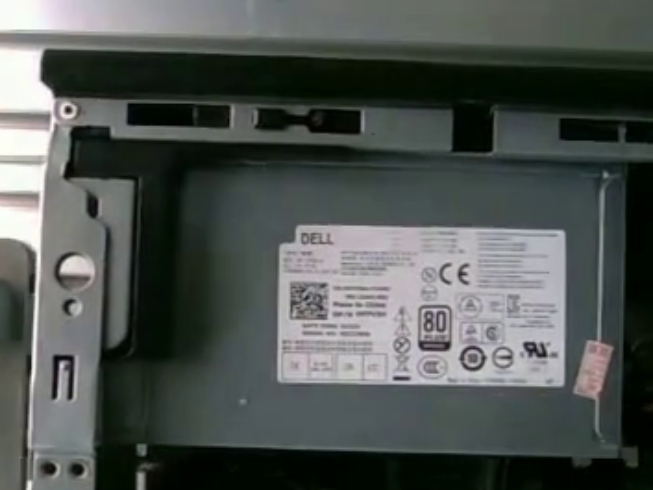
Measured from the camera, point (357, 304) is 19.8 cm away.
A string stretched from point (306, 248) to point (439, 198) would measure 3.9 cm.
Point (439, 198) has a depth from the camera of 20.2 cm.
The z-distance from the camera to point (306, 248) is 19.9 cm.
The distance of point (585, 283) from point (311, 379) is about 7.9 cm.
